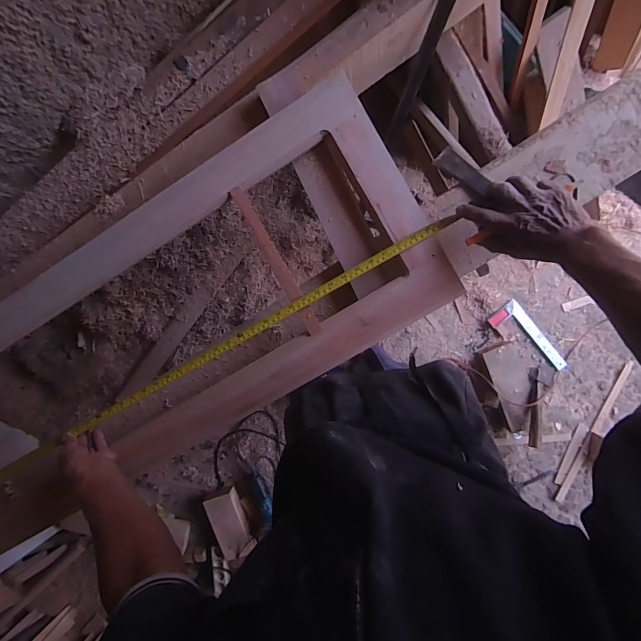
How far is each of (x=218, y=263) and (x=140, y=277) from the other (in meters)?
0.251

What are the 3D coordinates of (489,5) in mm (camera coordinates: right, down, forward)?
(381, -710, 793)

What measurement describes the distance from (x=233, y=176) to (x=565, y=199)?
48.5 cm

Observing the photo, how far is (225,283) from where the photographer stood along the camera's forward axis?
1.168 m

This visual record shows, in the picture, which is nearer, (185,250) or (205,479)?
(185,250)

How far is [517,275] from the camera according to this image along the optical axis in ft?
4.098

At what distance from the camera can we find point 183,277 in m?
1.126

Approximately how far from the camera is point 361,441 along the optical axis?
0.346m

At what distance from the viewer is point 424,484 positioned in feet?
0.991

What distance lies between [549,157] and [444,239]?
201 millimetres

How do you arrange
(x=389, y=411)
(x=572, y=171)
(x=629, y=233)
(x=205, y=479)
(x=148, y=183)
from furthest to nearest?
(x=205, y=479) > (x=629, y=233) > (x=148, y=183) > (x=572, y=171) > (x=389, y=411)

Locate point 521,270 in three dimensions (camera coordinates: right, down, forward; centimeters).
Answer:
(71.2, -17.5, 124.5)

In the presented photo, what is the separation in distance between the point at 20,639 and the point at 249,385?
5.913 ft

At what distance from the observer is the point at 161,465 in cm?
143.1

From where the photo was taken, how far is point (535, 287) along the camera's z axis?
124.2 cm

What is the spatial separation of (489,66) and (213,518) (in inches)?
67.96

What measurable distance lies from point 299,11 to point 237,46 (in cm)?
13.4

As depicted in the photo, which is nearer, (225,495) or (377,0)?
(377,0)

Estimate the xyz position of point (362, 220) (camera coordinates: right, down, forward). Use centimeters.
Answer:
(7.1, -16.9, 59.2)

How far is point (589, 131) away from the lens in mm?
558

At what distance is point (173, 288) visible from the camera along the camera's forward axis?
1.145 m

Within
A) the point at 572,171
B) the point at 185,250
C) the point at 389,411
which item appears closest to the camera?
the point at 389,411

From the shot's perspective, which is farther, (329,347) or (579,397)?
(579,397)
